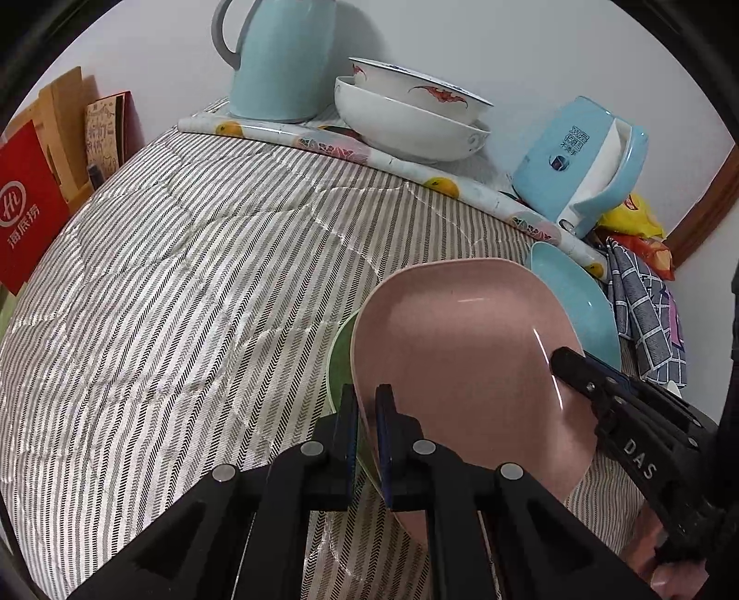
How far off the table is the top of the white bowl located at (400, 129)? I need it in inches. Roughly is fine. It reaches 3 inches.
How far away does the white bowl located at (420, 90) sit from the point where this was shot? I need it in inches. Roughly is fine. I'd estimate 8 inches.
